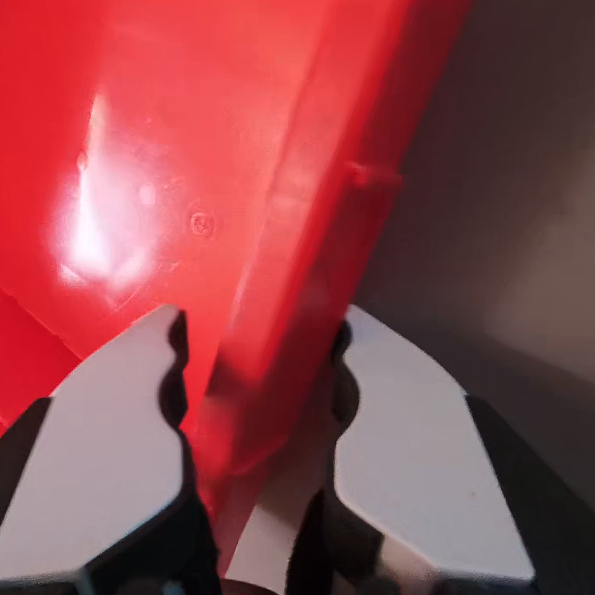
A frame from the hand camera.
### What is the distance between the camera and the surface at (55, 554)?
approximately 5.8 cm

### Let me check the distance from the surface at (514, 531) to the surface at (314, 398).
approximately 9.3 cm

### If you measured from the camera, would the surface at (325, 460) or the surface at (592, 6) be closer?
the surface at (592, 6)

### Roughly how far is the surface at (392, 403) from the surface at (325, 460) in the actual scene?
approximately 7.9 cm

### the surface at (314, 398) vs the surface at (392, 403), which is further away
the surface at (314, 398)

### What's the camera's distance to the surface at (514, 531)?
approximately 6.6 cm

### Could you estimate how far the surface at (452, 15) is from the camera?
approximately 8.8 cm

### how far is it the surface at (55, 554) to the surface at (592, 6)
approximately 14.6 cm

